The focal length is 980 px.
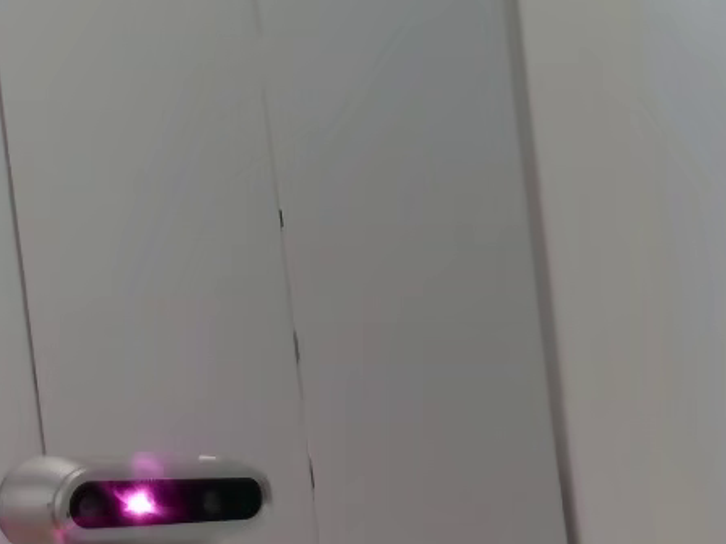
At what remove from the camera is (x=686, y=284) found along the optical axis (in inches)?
37.45

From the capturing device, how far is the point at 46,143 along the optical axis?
4.623 ft

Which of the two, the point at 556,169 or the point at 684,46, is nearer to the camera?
the point at 684,46

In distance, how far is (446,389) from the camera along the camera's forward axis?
1404mm

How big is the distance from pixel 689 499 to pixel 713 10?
1.637 feet

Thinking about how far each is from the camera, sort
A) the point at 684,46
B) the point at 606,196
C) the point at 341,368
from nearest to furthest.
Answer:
the point at 684,46 < the point at 606,196 < the point at 341,368

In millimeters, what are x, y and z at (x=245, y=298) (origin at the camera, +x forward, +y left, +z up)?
(1405, 166, -38)

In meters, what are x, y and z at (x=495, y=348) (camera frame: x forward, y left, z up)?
(1.406, -0.191, -0.112)

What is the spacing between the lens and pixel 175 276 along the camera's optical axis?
140.5 cm

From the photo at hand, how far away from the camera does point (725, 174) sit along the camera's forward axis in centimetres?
85.1

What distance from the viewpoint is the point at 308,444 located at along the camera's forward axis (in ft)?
4.60

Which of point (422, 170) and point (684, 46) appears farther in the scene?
point (422, 170)

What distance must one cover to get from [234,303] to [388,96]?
36.9 cm

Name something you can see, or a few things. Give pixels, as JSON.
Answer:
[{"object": "pink light", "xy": [132, 502]}]

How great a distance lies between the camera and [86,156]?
140.9 centimetres

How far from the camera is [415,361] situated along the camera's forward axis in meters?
1.41

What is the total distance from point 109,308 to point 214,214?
0.639ft

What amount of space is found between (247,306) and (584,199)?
500 millimetres
